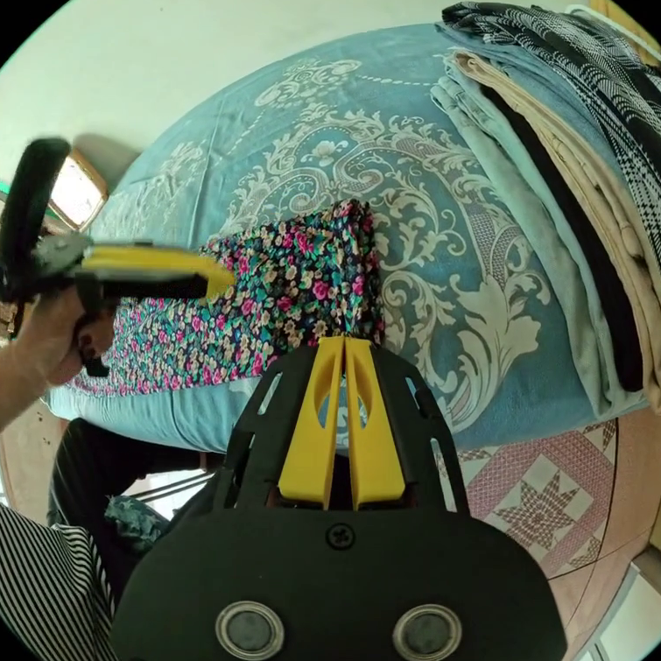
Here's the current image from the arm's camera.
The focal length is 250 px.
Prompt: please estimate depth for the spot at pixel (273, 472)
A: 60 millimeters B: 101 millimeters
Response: A: 60 millimeters

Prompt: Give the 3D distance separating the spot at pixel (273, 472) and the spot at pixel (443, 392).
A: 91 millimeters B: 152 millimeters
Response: B: 152 millimeters

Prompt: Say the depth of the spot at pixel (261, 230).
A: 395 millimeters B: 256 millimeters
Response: B: 256 millimeters

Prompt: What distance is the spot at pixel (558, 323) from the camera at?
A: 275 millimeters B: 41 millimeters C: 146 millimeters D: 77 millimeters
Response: C: 146 millimeters

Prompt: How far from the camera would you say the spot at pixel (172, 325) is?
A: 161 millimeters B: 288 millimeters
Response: B: 288 millimeters

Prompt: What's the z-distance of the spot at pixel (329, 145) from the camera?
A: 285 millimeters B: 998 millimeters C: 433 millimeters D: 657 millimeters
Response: A: 285 millimeters

